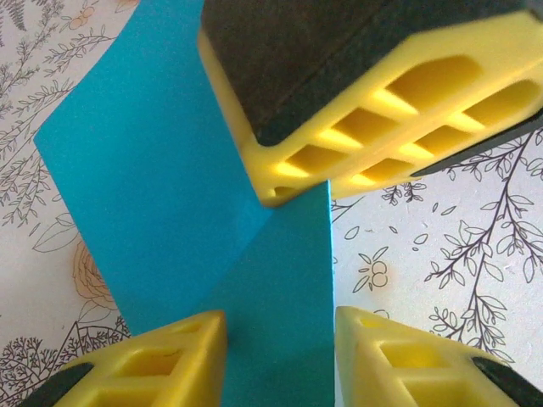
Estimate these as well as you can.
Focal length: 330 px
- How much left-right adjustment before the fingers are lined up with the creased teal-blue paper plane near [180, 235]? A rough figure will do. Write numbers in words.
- three centimetres left
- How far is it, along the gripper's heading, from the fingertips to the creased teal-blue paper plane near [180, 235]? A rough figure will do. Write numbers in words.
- three centimetres
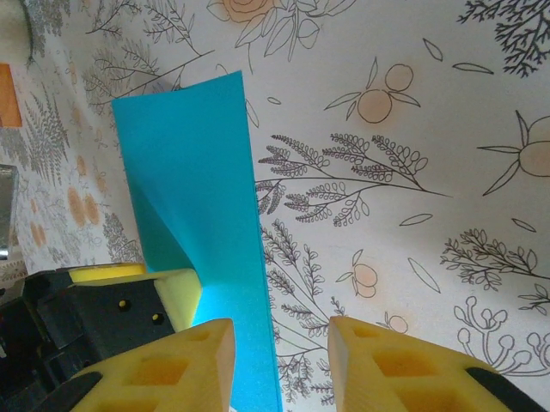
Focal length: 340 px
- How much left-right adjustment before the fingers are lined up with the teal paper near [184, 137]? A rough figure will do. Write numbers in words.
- five centimetres left
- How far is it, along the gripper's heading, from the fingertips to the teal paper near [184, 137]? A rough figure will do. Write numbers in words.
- eleven centimetres
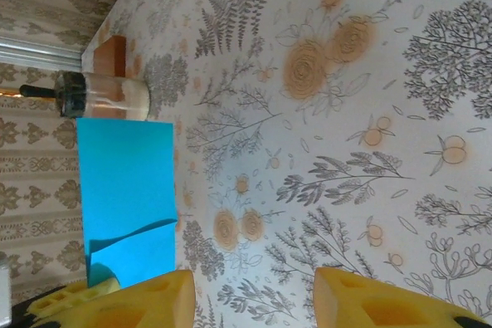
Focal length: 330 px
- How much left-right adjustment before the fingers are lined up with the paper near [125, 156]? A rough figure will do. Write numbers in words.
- ten centimetres left
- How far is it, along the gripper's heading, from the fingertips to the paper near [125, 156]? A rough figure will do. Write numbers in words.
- seventeen centimetres
